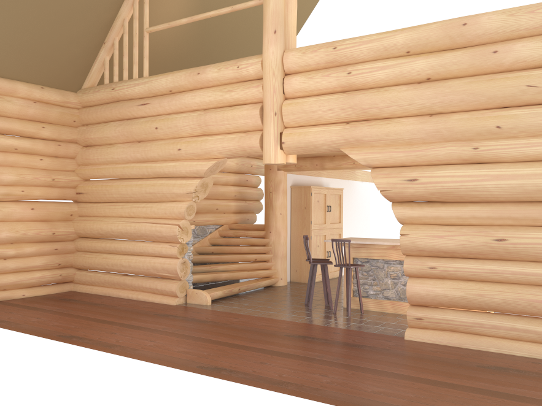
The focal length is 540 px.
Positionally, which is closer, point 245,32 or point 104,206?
point 104,206

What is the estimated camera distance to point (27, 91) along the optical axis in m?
10.9

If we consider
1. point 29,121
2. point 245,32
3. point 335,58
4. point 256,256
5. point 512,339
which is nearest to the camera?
point 512,339

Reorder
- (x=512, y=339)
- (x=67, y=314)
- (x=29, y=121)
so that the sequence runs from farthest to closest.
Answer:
1. (x=29, y=121)
2. (x=67, y=314)
3. (x=512, y=339)

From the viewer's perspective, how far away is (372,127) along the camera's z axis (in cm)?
815

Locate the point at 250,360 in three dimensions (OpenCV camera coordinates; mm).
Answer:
(-254, 1913, 6578)

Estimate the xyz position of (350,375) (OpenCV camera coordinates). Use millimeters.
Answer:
(876, 1913, 6022)

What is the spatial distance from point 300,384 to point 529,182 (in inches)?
151

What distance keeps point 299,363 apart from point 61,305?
5653 millimetres

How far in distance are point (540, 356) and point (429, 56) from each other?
13.9 feet

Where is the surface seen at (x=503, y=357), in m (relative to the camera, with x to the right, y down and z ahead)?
(2.90, 1.93, 6.86)

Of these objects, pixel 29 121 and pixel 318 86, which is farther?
pixel 29 121

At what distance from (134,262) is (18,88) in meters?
4.18

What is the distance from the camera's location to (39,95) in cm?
1116

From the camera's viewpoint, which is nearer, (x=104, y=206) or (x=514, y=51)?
(x=514, y=51)

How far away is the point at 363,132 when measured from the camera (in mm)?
8216

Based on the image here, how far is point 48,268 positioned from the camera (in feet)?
37.7

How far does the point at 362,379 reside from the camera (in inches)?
232

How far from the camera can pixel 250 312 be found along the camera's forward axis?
9.61 meters

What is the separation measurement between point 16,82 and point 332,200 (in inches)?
315

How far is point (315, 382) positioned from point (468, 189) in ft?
11.1

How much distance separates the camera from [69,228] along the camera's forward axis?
38.6ft

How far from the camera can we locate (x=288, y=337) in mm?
7769
